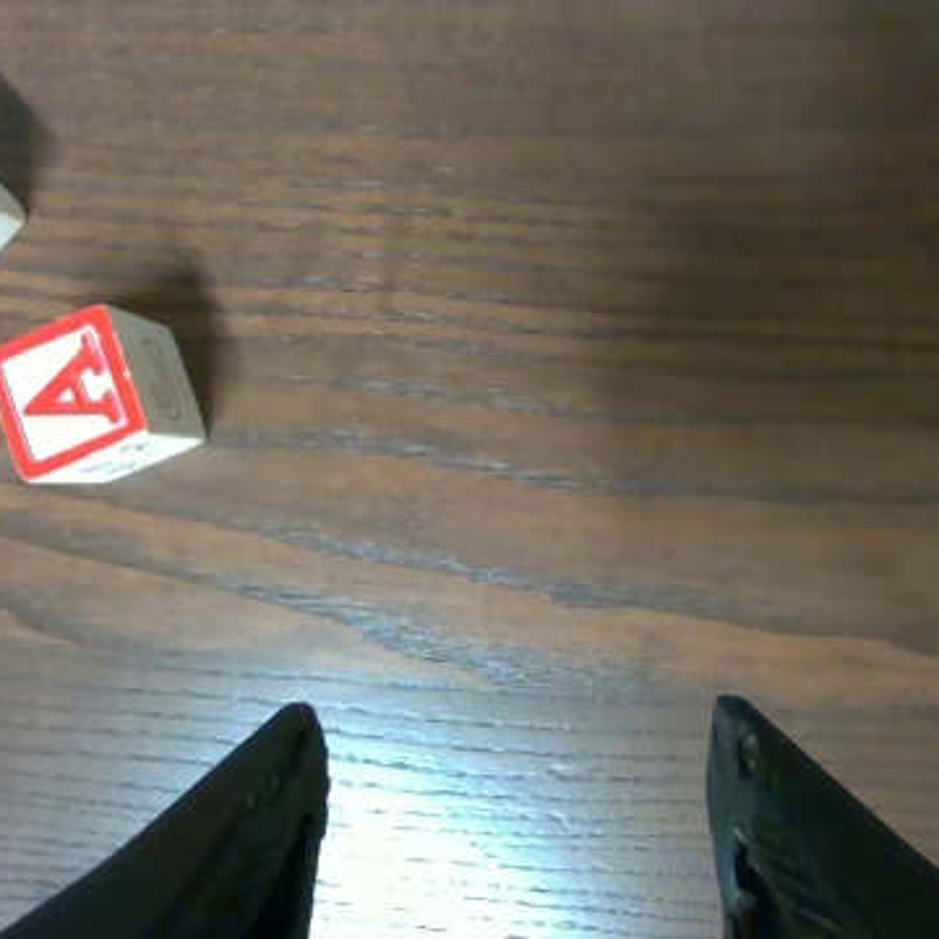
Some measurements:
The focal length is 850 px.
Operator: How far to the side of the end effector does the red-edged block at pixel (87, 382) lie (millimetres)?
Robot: Roughly 86 mm to the left.
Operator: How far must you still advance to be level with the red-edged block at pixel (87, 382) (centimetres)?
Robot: 9.3 cm along the approach axis.
